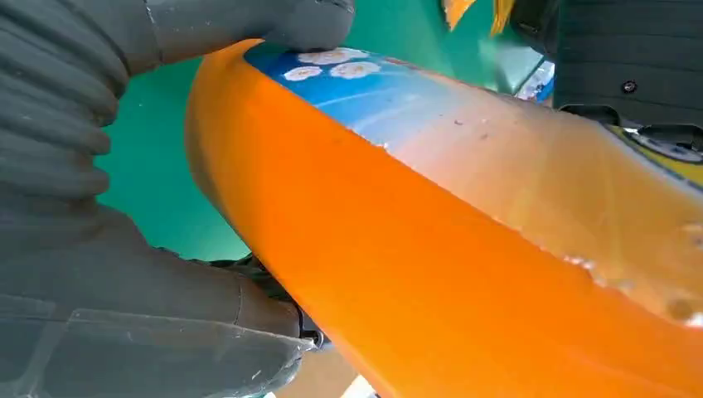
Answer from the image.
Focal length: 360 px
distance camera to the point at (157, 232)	32.3 cm
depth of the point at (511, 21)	52.4 cm
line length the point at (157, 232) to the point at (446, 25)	39.4 cm
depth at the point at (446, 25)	43.3 cm
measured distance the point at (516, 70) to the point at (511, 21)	12.7 cm
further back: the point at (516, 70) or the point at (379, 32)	the point at (516, 70)
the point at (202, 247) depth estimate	37.0 cm
